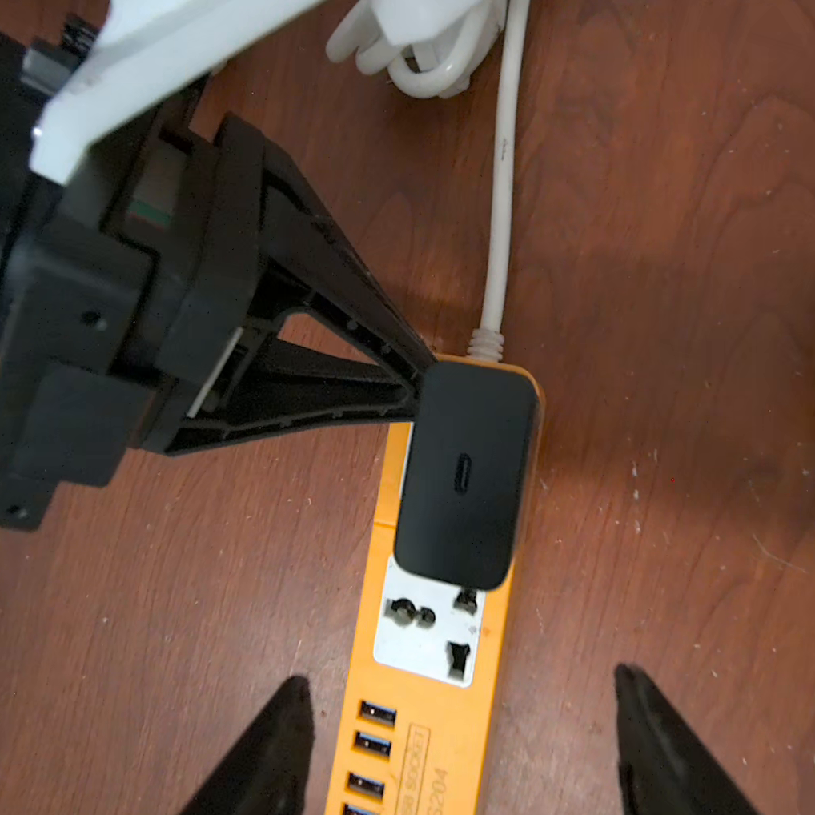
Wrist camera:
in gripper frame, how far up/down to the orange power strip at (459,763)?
8.0 cm down
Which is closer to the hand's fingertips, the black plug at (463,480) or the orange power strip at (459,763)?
black plug
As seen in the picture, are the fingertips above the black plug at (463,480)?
no
